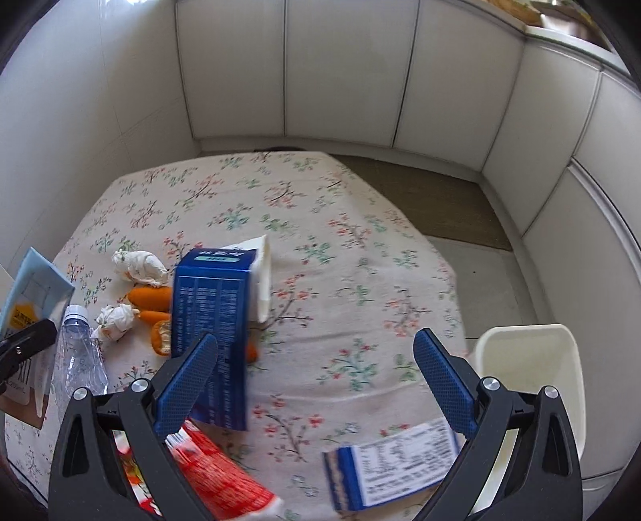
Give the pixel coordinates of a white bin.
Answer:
[529,373]

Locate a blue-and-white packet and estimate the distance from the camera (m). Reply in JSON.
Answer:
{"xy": [393, 465], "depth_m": 0.127}

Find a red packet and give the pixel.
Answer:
[216,473]

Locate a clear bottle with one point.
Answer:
(78, 357)

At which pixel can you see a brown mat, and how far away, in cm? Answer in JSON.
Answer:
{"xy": [433, 200], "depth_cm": 75.6}

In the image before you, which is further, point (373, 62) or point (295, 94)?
point (295, 94)

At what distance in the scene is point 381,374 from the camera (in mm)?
187

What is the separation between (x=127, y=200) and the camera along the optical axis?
310 millimetres

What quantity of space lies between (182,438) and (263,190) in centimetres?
29.4

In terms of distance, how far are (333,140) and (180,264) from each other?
840 millimetres

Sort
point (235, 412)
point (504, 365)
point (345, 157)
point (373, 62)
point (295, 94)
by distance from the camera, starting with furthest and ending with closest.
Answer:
1. point (345, 157)
2. point (295, 94)
3. point (373, 62)
4. point (504, 365)
5. point (235, 412)

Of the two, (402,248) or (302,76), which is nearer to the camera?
(402,248)

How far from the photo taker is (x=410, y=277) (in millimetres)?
255

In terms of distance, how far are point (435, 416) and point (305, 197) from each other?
288mm

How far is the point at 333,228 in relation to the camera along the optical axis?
0.28 metres

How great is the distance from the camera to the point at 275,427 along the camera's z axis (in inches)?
6.27

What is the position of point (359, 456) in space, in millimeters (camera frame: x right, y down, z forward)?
(30, 134, 133)

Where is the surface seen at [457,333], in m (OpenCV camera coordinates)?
(0.142, 0.068, 0.211)

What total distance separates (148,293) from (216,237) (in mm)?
101

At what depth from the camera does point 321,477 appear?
0.445 feet

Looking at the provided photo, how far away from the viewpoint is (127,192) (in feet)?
1.05

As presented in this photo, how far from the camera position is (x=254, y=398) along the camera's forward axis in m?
0.17

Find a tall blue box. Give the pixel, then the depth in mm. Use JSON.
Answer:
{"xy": [212, 321], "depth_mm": 142}
